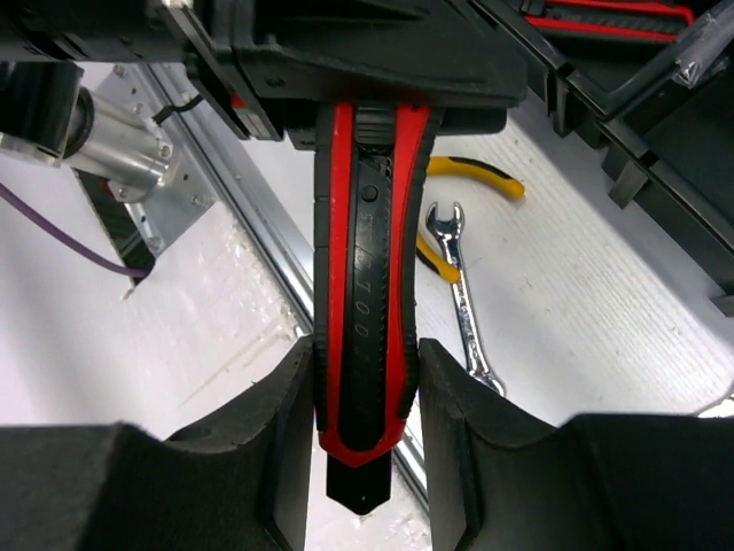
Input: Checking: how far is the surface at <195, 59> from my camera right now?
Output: roughly 11.9cm
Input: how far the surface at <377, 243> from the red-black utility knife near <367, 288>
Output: roughly 1.3cm
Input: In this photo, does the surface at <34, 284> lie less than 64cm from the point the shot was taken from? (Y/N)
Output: Y
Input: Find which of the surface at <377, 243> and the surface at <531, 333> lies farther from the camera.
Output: the surface at <531, 333>
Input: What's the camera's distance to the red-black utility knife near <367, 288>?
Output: roughly 13.2cm
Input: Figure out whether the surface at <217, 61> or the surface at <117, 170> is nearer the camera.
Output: the surface at <217, 61>
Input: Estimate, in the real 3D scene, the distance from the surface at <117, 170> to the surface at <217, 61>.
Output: roughly 33.5cm
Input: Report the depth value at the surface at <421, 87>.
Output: roughly 11.9cm
